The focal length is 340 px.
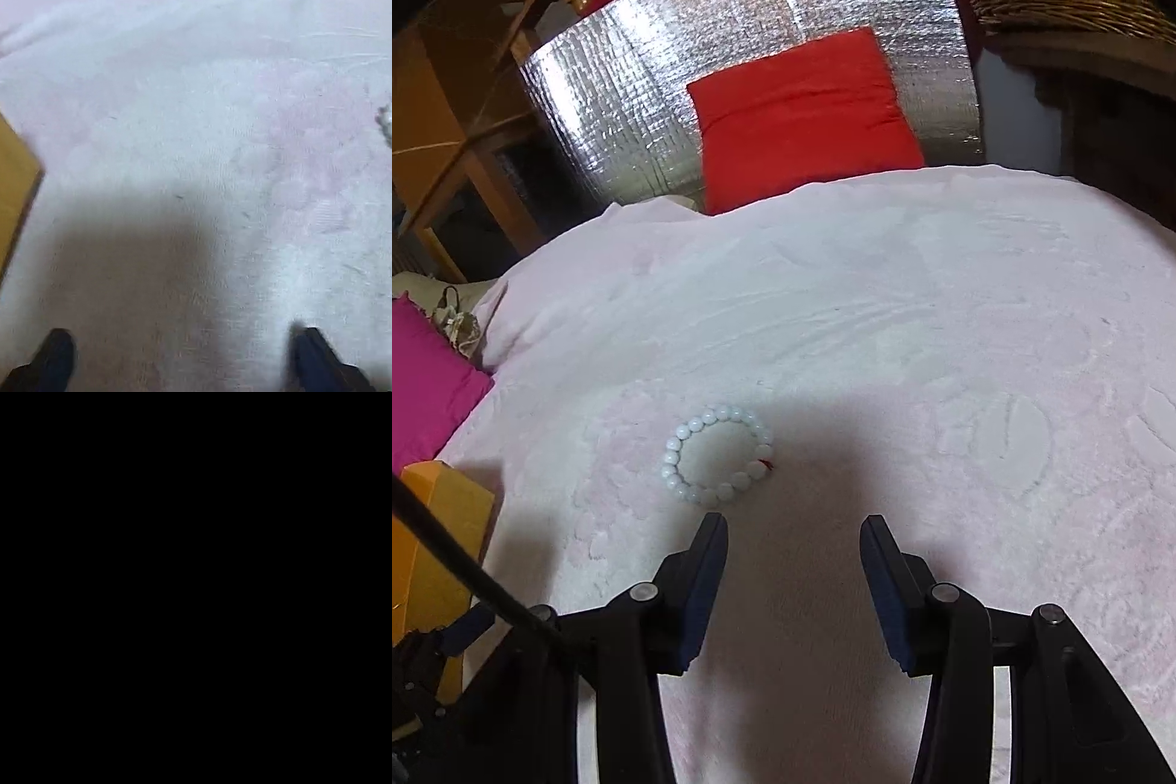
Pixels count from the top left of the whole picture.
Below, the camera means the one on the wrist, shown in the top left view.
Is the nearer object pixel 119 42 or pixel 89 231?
pixel 89 231

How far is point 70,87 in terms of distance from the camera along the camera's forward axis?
249 mm

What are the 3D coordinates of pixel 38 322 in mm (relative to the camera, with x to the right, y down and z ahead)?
(-68, 53, 127)

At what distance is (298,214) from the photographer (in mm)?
143

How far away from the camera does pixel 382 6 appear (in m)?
0.308

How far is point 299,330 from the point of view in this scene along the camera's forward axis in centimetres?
11.1

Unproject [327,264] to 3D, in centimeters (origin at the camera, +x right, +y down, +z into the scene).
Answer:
(5.2, 2.6, 12.6)

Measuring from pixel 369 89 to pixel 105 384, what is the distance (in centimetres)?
21.6

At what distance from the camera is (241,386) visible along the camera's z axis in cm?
10.2

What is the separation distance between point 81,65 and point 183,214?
0.653ft

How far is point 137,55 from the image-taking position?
0.263m

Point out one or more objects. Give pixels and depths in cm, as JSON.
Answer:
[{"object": "pale pink blanket", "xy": [211, 95], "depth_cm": 20.5}]

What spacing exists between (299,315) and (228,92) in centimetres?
14.1

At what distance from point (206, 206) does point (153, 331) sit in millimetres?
60

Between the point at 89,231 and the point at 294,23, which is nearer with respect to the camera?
the point at 89,231

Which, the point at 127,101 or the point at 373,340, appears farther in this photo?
the point at 127,101

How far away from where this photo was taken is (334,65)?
212 mm

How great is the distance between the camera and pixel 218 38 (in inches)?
10.30
